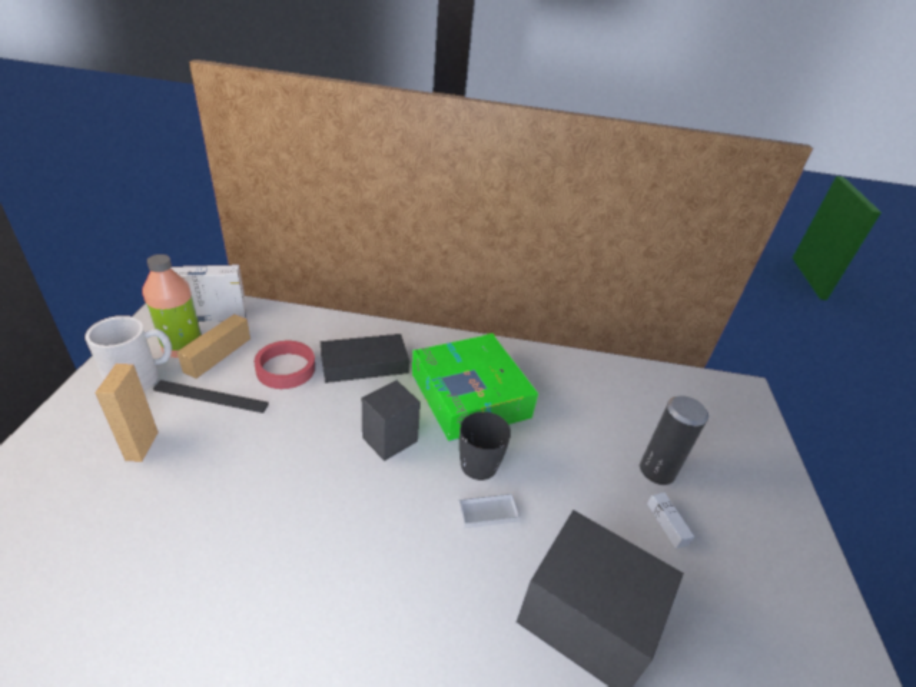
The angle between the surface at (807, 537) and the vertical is 90°.
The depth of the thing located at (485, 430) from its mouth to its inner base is 6.7 cm.
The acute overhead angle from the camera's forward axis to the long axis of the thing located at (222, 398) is 84°.
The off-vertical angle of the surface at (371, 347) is 90°.
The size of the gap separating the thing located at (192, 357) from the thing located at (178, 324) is 2.1 cm.
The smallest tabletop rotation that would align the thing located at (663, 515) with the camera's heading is 21°.
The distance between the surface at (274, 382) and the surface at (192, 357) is 12.6 cm.
